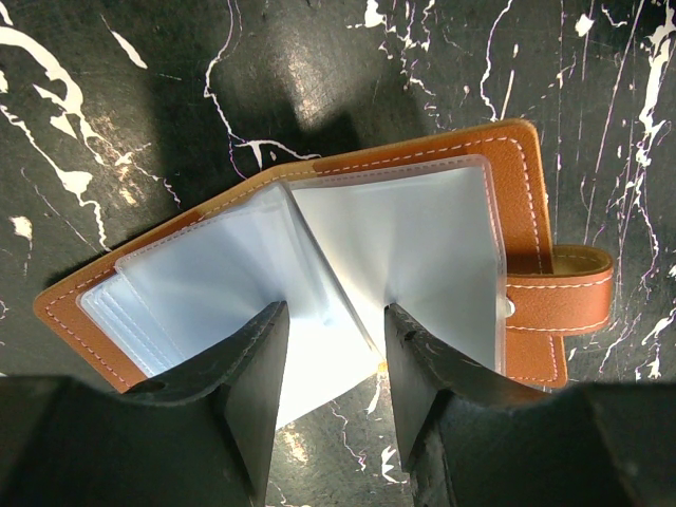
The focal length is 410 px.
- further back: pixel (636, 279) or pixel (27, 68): pixel (636, 279)
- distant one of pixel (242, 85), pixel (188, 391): pixel (242, 85)
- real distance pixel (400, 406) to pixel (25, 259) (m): 0.117
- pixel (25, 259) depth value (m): 0.122
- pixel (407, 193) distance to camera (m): 0.107
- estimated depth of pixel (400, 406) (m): 0.101
